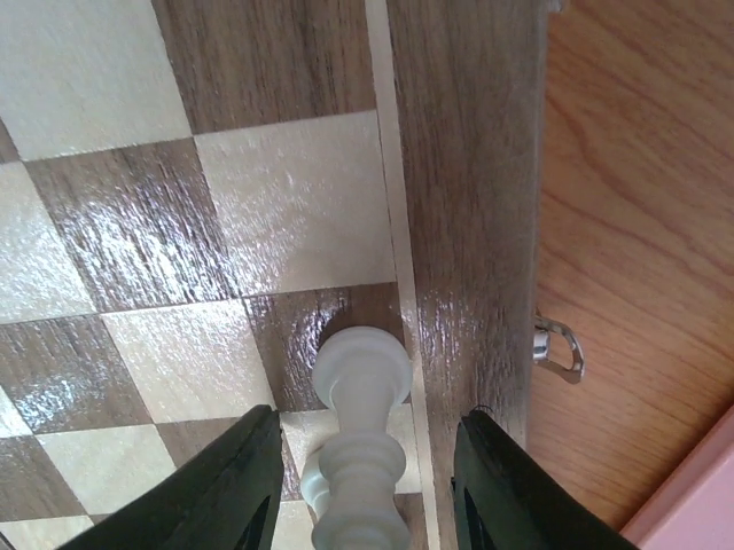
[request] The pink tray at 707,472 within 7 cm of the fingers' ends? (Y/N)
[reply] N
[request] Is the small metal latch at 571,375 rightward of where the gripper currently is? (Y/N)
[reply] Y
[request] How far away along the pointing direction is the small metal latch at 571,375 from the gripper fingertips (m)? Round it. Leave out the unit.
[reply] 0.01
